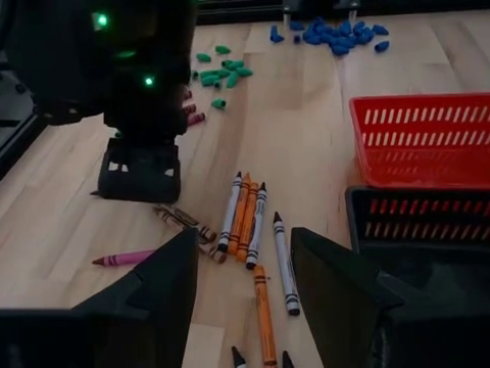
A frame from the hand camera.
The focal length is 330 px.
To move the purple crayon located at (127, 259) toward the middle of the image, do I slide it right or left?
A. left
B. right
B
Which way should a wrist camera swing, left or right, to re-center its view from the purple crayon located at (127, 259) to the orange crayon located at (266, 346)?
A. right
B. left
A
